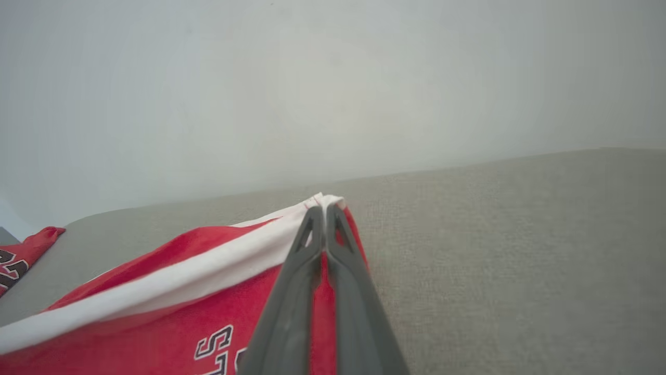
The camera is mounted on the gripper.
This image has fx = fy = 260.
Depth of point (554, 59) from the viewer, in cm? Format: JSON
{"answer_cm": 34.1}

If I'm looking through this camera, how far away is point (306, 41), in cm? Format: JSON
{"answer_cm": 38.1}

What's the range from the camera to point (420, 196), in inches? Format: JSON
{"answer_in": 10.3}

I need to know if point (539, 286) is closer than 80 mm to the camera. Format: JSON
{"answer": false}

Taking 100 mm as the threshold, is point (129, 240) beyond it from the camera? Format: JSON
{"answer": true}

